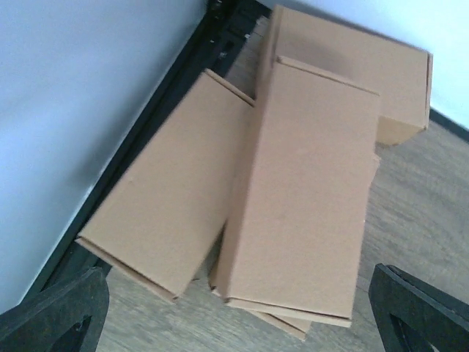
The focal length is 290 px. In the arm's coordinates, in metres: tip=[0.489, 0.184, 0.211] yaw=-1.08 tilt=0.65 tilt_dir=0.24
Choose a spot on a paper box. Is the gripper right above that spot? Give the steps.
Paper box: pixel (157, 226)
Where the gripper would land: (206, 254)
Offset right in the picture ≈ -0.039 m
Offset up in the picture ≈ 0.022 m
Picture right, in the arm's axes = (cos(yaw), sin(yaw)) = (cos(-1.08), sin(-1.08)) = (0.471, -0.882)
Picture up, in the arm's axes = (-sin(yaw), cos(yaw)) = (0.882, 0.471)
Move = offset right × picture right + offset up × picture up = -0.039 × (0.471, -0.882) + 0.022 × (0.882, 0.471) = (0.001, 0.045) m
Goal = tip + move = (0.489, 0.184) + (0.001, 0.045) = (0.490, 0.229) m
Distance to move = √(0.001² + 0.045²) = 0.045 m
Lined up (within 0.02 m)? 0.045 ≥ 0.02, so no
